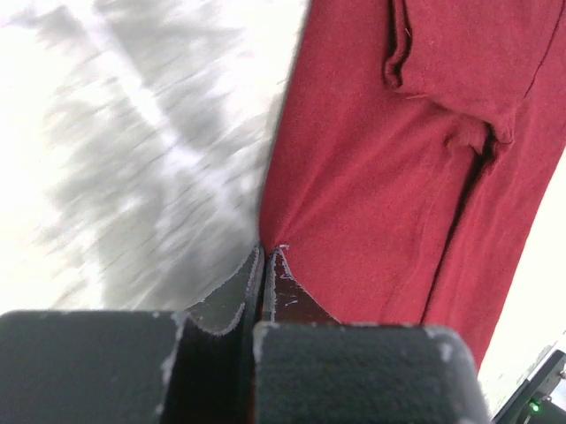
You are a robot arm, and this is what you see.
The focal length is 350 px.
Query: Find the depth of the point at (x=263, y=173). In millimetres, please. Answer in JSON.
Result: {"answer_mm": 140}
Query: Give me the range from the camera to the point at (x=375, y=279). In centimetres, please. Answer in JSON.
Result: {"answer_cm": 19.5}
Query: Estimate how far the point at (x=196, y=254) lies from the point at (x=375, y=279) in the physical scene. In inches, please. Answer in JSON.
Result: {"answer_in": 4.2}
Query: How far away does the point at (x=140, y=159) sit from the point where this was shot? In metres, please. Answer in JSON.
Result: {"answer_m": 0.113}
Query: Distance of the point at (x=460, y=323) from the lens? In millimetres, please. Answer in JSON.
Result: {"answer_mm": 273}
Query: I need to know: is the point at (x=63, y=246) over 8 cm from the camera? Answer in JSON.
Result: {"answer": true}
